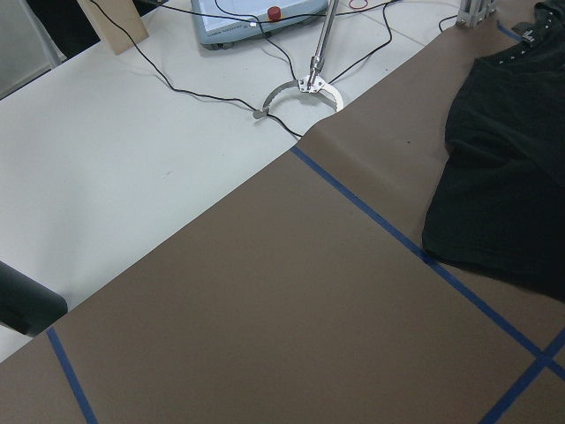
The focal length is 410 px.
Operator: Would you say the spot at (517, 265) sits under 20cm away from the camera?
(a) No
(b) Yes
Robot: a
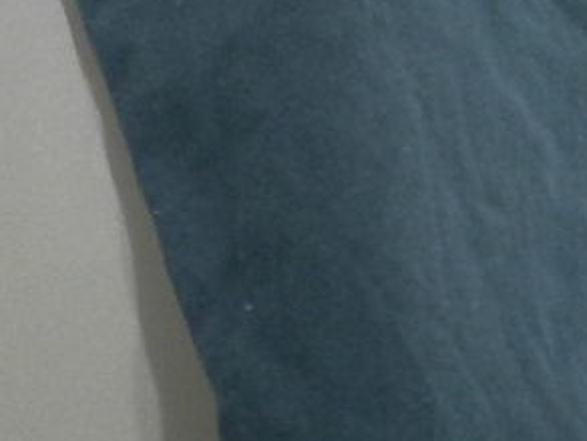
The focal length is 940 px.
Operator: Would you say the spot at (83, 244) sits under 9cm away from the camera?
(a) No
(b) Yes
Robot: a
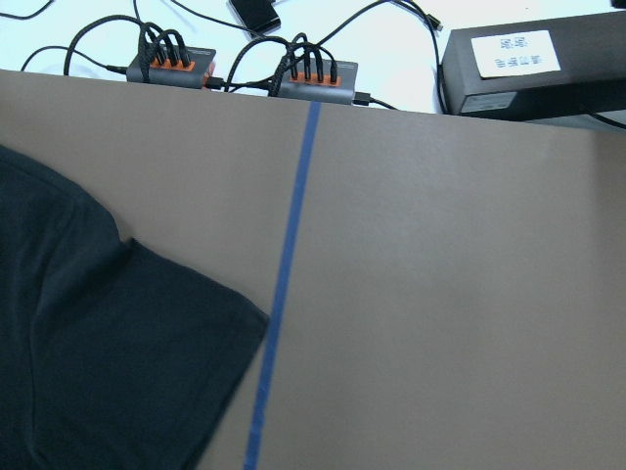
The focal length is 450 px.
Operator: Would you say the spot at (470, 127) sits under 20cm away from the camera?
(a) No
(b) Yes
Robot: a
